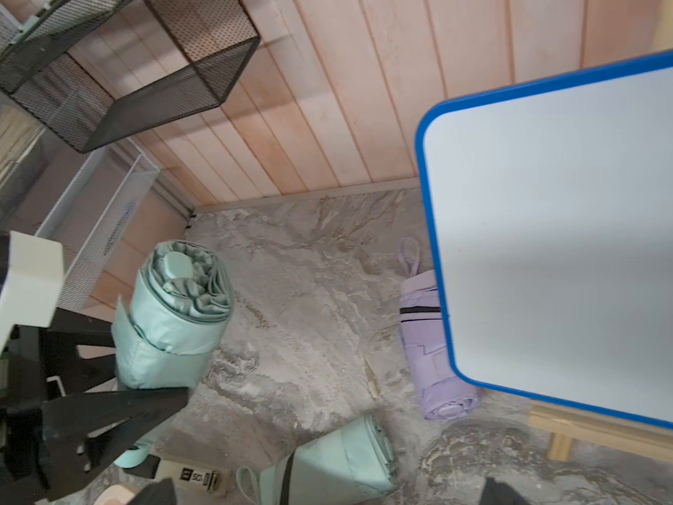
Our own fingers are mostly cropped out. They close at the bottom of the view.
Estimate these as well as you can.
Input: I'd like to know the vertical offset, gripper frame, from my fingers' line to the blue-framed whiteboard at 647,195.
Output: Up: 5.0 cm
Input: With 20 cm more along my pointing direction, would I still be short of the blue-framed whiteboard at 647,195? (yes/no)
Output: No
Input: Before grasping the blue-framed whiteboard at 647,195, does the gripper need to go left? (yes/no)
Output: No
